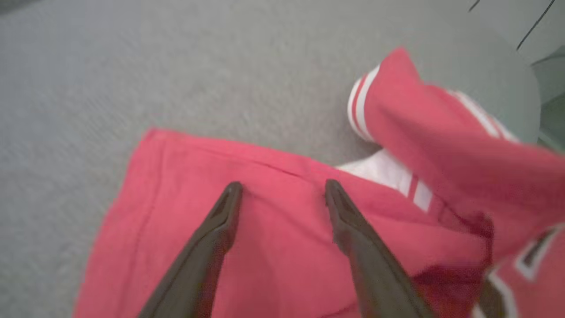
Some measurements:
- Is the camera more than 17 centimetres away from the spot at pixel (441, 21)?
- yes
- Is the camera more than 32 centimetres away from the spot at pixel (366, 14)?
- no
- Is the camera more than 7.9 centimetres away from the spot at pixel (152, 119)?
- yes
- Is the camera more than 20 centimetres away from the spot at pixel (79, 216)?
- no
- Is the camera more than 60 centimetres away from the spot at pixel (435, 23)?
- no
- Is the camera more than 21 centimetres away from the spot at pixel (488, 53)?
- yes
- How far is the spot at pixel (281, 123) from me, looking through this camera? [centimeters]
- 14.4 centimetres
